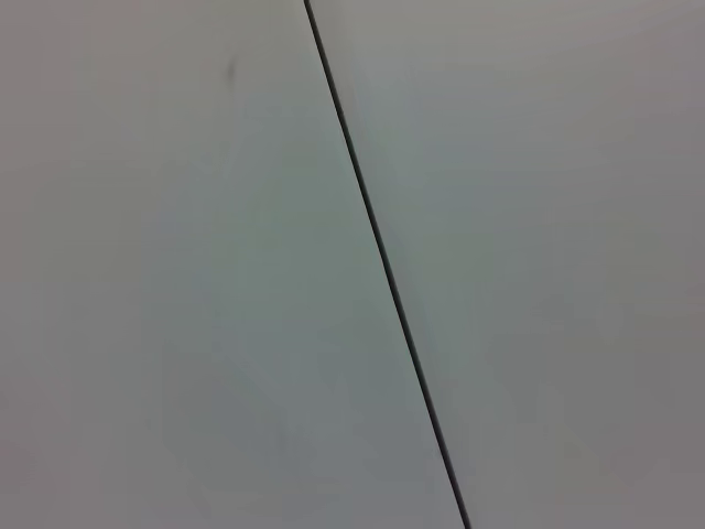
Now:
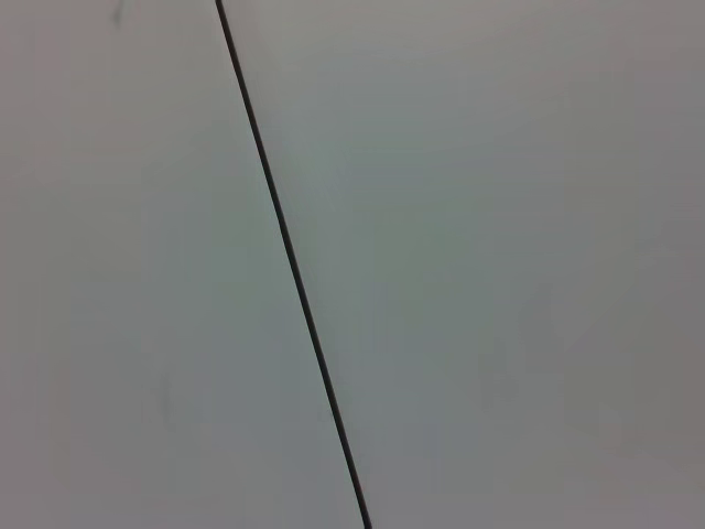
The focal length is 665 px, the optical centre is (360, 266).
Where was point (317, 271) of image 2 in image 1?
[422, 313]
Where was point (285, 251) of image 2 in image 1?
[390, 294]
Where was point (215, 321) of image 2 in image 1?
[325, 362]
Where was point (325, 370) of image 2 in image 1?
[432, 411]
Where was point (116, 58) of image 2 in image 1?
[231, 116]
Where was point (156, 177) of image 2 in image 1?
[269, 225]
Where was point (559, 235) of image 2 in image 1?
[667, 275]
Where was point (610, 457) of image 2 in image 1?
out of view
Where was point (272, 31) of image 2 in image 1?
[374, 84]
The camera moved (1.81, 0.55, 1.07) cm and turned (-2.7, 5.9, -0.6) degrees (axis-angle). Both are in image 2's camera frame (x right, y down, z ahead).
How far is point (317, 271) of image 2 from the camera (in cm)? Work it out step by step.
In image 1: (422, 313)
Lens distortion: small
With the camera's turn undone = (422, 313) rotated by (2.7, -5.9, 0.6) degrees = (353, 282)
Disparity in x = 353 − 317 = 36 px
Pixels from centre = 353 − 360 = -7 px
Depth = (focal length × move right − pixels from centre × move ahead) ÷ disparity = (665 × 1.81 − (-7) × 1.07) ÷ 36 = (1203.65 − (-7.49)) ÷ 36 = 1211.14 ÷ 36 = 33.6 cm
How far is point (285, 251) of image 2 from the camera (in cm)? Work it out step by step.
In image 1: (390, 294)
Lens distortion: small
With the camera's turn undone = (390, 294) rotated by (2.7, -5.9, 0.6) degrees = (321, 263)
Disparity in x = 321 − 285 = 36 px
Pixels from centre = 321 − 360 = -39 px
Depth = (focal length × move right − pixels from centre × move ahead) ÷ disparity = (665 × 1.81 − (-39) × 1.07) ÷ 36 = (1203.65 − (-41.73)) ÷ 36 = 1245.38 ÷ 36 = 34.6 cm
